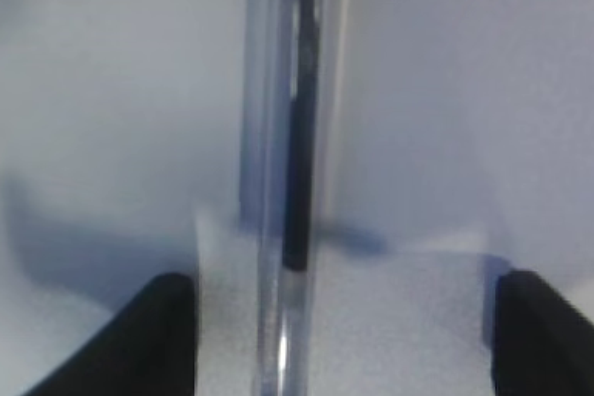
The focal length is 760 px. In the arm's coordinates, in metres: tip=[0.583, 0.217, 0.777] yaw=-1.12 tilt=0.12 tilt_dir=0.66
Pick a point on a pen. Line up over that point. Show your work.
Pen: pixel (293, 170)
Spot straight below the gripper: (343, 321)
Gap right in the picture ≈ -0.007 m
Gap up in the picture ≈ 0.026 m
Picture right, in the arm's axes = (cos(yaw), sin(yaw)) = (cos(-1.12), sin(-1.12)) = (0.436, -0.900)
Picture up, in the arm's axes = (-sin(yaw), cos(yaw)) = (0.900, 0.436)
Move = gap right · picture right + gap up · picture up = -0.007 · (0.436, -0.900) + 0.026 · (0.900, 0.436) = (0.020, 0.018) m
Goal = tip + move = (0.583, 0.217) + (0.020, 0.018) = (0.603, 0.235) m
Distance to move = √(0.020² + 0.018²) = 0.027 m
Lined up to begin with (within 0.02 m)? 0.027 ≥ 0.02, so no
